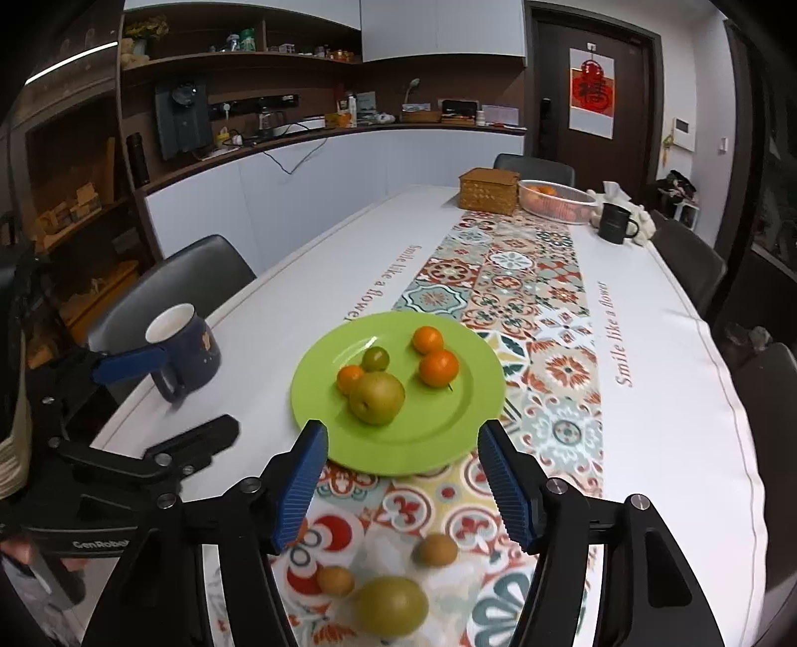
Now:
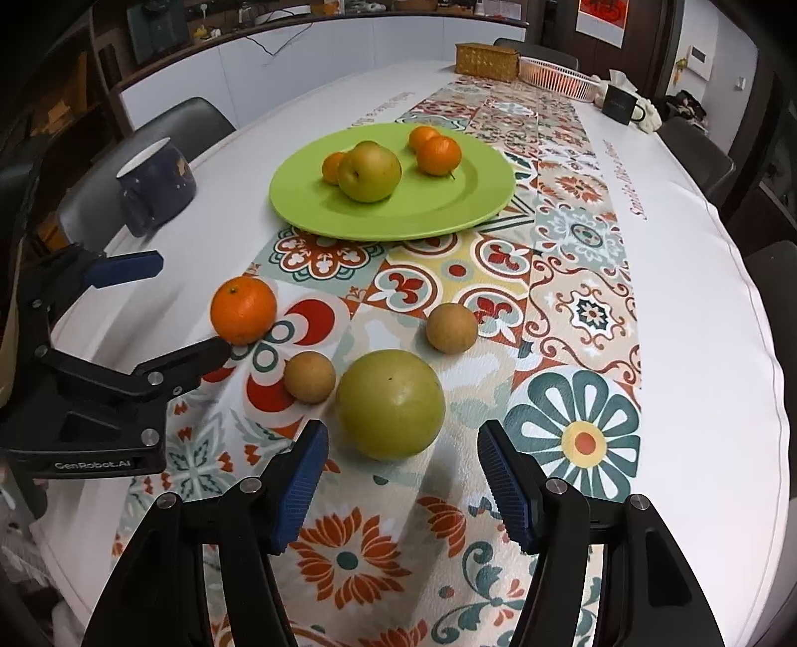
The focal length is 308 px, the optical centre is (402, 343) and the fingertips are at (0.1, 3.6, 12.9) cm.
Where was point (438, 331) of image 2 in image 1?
[428, 555]
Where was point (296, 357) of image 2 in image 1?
[326, 567]
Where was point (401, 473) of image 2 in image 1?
[398, 639]
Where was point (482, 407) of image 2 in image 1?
[458, 599]
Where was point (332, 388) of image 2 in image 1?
[350, 590]
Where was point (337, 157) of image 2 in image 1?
[351, 374]
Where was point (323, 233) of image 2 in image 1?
[340, 462]
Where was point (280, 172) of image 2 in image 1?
[299, 372]
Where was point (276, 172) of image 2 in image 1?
[295, 372]
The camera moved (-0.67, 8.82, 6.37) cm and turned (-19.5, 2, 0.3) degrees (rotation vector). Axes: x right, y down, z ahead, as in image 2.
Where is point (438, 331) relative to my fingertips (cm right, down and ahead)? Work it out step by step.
In image 1: (428, 555)
Lens distortion: too large to triangulate
Estimated depth ≈ 15.5 cm
Right of the camera = (x − centre x) × depth ÷ focal length = (438 − 402) × 15.5 ÷ 308 = 1.8 cm
Down from the camera = (y − centre y) × depth ÷ focal length = (331 − 343) × 15.5 ÷ 308 = -0.6 cm
Offset = (right, down, depth) − fingertips = (1.8, -0.6, 15.5) − (0.1, 3.6, 12.9) = (1.7, -4.2, 2.6) cm
Would the fingertips close on that exact spot? no
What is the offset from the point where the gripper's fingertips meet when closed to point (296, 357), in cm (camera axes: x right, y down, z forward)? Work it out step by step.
In image 1: (326, 567)
Lens distortion: too large to triangulate
Estimated depth ≈ 14.7 cm
Right of the camera ≈ -5.3 cm
Down from the camera ≈ 0.7 cm
Offset = (right, down, depth) − fingertips = (-5.3, 0.7, 14.7) − (0.1, 3.6, 12.9) = (-5.4, -2.9, 1.8) cm
Would the fingertips close on that exact spot? no
